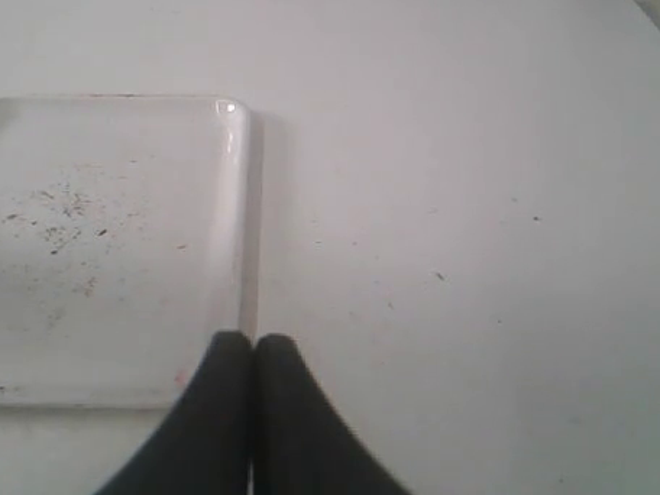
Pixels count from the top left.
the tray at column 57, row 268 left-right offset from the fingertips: 0.099 m to the left
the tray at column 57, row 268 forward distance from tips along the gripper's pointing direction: 0.237 m
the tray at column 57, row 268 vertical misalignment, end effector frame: 0.093 m down
